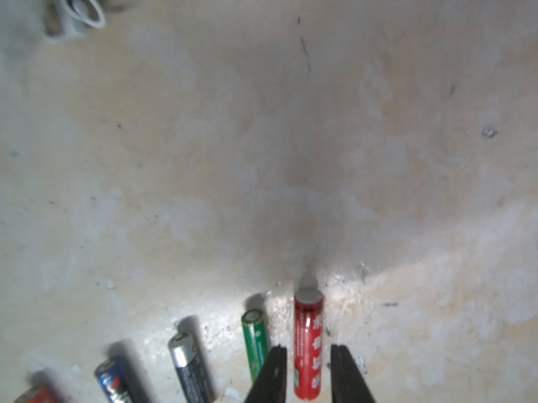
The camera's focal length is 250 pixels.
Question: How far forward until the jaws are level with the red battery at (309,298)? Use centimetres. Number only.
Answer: 2.2

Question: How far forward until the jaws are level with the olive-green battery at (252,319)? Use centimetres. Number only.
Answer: 1.7

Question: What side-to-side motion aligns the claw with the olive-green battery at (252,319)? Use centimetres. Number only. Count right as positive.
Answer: -2.4

